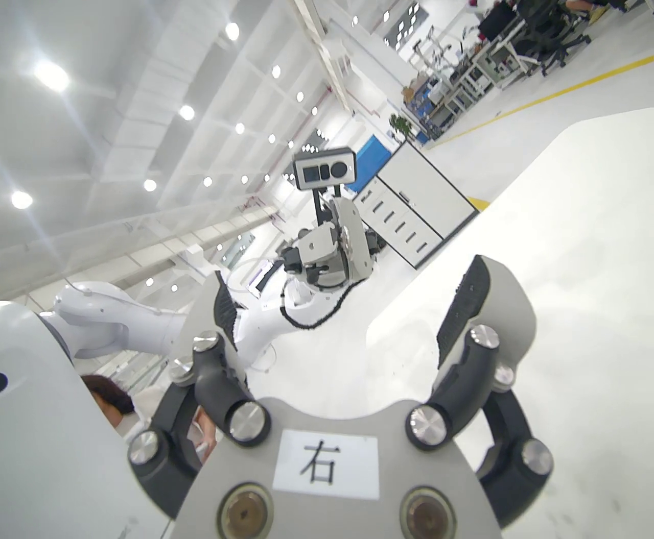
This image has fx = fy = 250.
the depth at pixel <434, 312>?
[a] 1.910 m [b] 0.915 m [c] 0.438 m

c

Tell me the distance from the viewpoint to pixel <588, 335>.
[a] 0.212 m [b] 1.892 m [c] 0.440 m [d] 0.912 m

a

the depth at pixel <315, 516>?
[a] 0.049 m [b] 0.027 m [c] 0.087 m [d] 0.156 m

a

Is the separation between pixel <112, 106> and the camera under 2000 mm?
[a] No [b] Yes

a

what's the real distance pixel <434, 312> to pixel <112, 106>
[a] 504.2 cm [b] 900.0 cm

a

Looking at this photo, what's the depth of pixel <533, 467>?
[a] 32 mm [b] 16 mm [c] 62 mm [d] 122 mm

c

